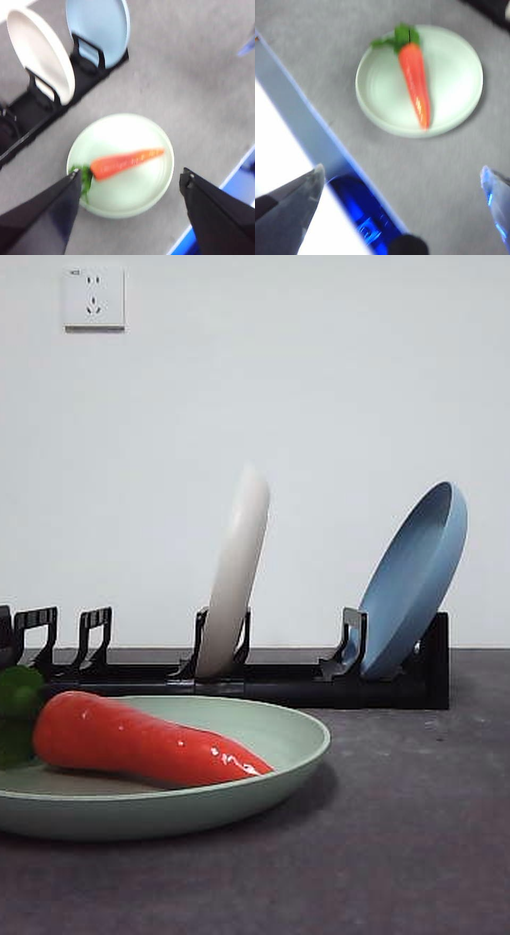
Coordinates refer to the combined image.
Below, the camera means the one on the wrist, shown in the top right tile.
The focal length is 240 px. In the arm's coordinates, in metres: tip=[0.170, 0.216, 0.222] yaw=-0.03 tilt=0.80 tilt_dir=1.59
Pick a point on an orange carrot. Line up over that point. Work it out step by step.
Orange carrot: pixel (416, 85)
Spot straight below the gripper: (409, 211)
Error right in the image ≈ 0.011 m
Error up in the image ≈ 0.178 m
Image right, in the arm's axes = (cos(yaw), sin(yaw)) = (cos(-0.03), sin(-0.03)) = (1.000, -0.030)
Image up, in the arm's axes = (-sin(yaw), cos(yaw)) = (0.030, 1.000)
Move = error right * image right + error up * image up = 0.011 * (1.000, -0.030) + 0.178 * (0.030, 1.000) = (0.016, 0.178) m
Goal = tip + move = (0.170, 0.216) + (0.016, 0.178) = (0.186, 0.394) m
Distance to move = sqrt(0.016^2 + 0.178^2) = 0.179 m
Lined up already (within 0.02 m)? 0.179 >= 0.02, so no
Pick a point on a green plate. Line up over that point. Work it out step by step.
Green plate: pixel (453, 74)
Spot straight below the gripper: (409, 211)
Error right in the image ≈ 0.073 m
Error up in the image ≈ 0.213 m
Image right, in the arm's axes = (cos(yaw), sin(yaw)) = (cos(-0.03), sin(-0.03)) = (1.000, -0.030)
Image up, in the arm's axes = (-sin(yaw), cos(yaw)) = (0.030, 1.000)
Move = error right * image right + error up * image up = 0.073 * (1.000, -0.030) + 0.213 * (0.030, 1.000) = (0.079, 0.211) m
Goal = tip + move = (0.170, 0.216) + (0.079, 0.211) = (0.249, 0.427) m
Distance to move = sqrt(0.079^2 + 0.211^2) = 0.225 m
Lined up already (within 0.02 m)? 0.225 >= 0.02, so no
